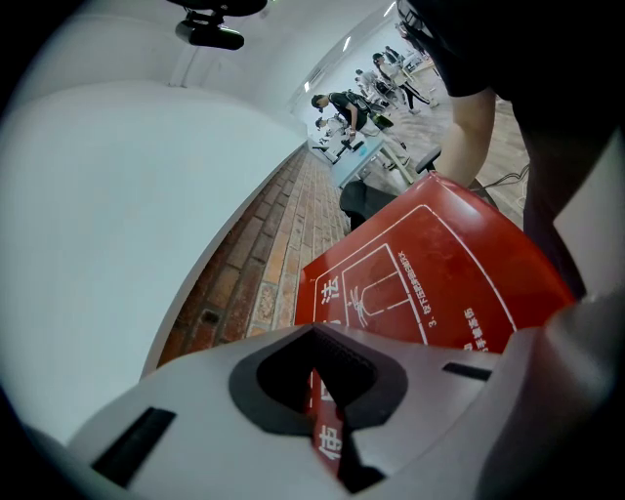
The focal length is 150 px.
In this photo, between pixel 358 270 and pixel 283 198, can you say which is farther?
pixel 283 198

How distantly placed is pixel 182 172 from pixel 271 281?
377 mm

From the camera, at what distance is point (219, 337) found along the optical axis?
257mm

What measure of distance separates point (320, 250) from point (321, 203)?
530 mm

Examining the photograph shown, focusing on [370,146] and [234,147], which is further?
[370,146]

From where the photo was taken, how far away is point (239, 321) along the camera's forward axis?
11.96 inches

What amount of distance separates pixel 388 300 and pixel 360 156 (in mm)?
2225

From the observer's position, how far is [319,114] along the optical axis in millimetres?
2558

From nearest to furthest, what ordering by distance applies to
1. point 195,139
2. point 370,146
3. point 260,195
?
point 195,139, point 260,195, point 370,146

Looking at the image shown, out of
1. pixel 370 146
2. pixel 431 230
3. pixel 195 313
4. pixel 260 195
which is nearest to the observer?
pixel 431 230

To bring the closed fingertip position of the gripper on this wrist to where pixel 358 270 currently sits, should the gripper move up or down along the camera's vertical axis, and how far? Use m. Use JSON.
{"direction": "up", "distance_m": 0.035}

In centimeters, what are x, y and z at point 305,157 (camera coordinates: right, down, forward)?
(-5.5, -127.9, 180.5)

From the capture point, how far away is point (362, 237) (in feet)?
0.472

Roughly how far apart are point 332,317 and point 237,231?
0.428 m

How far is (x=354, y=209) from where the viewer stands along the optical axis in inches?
32.47

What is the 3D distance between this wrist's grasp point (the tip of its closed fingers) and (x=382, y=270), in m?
0.067

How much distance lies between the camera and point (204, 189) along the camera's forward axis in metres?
0.279

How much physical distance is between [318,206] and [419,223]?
36.66 inches

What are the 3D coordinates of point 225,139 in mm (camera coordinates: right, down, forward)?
(-356, -477, 483)

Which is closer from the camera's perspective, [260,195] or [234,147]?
[234,147]

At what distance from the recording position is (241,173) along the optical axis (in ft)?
1.341

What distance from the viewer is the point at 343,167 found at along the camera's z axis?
6.783 ft

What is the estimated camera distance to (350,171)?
5.948ft

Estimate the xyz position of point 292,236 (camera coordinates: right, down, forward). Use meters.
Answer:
(-0.071, -0.062, 0.613)

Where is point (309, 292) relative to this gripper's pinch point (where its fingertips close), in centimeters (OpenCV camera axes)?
(-0.8, -0.8, 5.0)

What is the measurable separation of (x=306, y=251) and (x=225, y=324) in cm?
41.1

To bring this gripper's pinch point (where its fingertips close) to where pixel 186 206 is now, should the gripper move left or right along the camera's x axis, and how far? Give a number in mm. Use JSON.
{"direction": "left", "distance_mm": 244}
